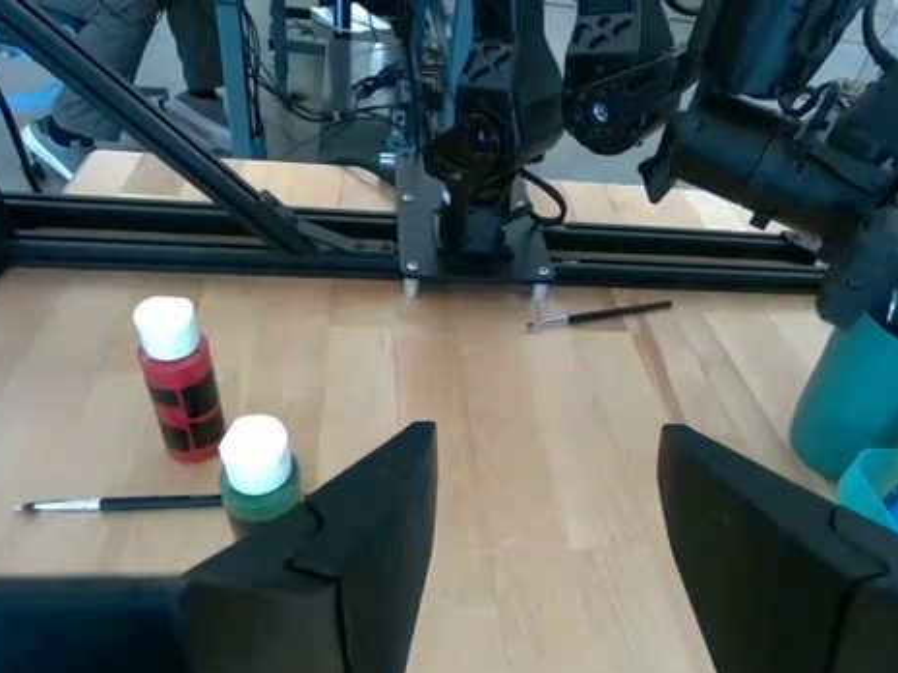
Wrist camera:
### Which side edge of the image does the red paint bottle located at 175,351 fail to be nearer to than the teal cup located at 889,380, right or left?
right

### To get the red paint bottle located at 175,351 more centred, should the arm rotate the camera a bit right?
no

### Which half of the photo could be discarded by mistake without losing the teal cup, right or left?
left

